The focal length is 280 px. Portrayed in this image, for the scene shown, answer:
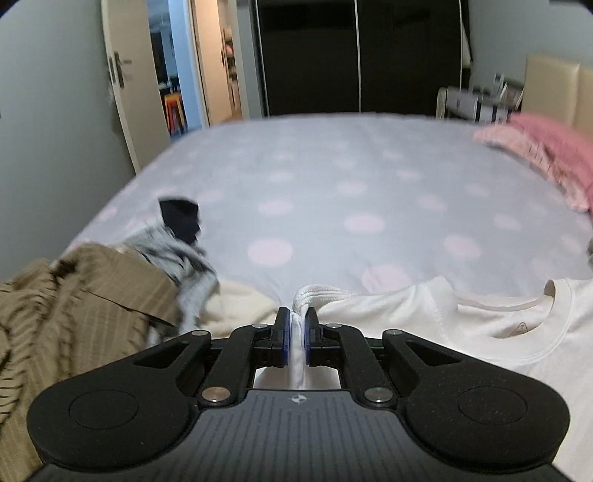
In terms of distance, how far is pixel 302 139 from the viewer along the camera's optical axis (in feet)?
3.02

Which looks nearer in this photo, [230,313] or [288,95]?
[230,313]

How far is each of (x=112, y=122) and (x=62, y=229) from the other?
0.79 meters

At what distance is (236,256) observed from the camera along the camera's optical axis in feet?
1.45

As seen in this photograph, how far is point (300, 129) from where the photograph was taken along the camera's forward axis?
103.4 centimetres

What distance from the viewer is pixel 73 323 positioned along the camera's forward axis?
188mm

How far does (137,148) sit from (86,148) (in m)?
0.40

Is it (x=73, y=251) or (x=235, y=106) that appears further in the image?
(x=235, y=106)

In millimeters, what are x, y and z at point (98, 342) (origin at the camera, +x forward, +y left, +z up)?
(185, 175, -82)

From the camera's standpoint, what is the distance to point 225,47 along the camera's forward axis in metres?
2.88

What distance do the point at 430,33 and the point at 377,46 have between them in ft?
1.59

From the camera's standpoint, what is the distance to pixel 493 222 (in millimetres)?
478

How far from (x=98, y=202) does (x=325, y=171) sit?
147.9cm

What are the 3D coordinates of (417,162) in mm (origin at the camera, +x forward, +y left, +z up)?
(722, -345, 249)

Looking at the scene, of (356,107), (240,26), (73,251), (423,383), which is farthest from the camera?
(356,107)

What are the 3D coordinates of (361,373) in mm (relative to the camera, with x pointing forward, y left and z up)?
(69, -17, -34)

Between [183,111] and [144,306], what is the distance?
3.60m

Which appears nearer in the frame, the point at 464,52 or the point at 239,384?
the point at 239,384

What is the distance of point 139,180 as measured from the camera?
79.6 centimetres

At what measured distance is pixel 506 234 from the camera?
44.4cm

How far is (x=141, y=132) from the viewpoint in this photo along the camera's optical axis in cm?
160.2

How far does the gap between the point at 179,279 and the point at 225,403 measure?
0.899 ft

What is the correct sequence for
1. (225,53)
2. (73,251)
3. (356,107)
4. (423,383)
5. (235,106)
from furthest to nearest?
1. (235,106)
2. (225,53)
3. (356,107)
4. (73,251)
5. (423,383)
